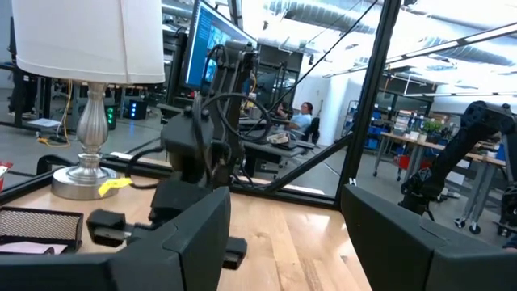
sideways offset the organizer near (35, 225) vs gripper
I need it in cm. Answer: 33.0 cm to the left.
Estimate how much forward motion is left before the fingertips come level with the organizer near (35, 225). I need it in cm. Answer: 20.9 cm.
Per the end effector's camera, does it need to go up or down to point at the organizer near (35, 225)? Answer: Down.
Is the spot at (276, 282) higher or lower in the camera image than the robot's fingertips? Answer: Lower.
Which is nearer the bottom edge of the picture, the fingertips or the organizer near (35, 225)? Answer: The organizer near (35, 225).
